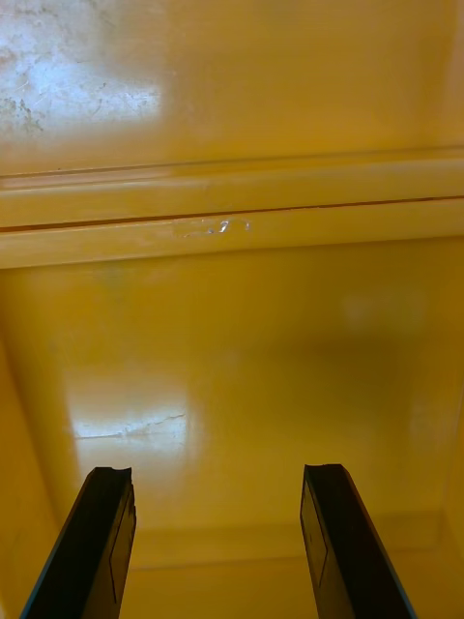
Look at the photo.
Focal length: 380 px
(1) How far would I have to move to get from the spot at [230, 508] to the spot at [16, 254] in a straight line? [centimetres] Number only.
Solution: 23.8
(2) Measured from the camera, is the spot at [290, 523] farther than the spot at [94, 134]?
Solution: yep
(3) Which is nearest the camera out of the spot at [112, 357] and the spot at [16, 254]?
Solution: spot at [16, 254]
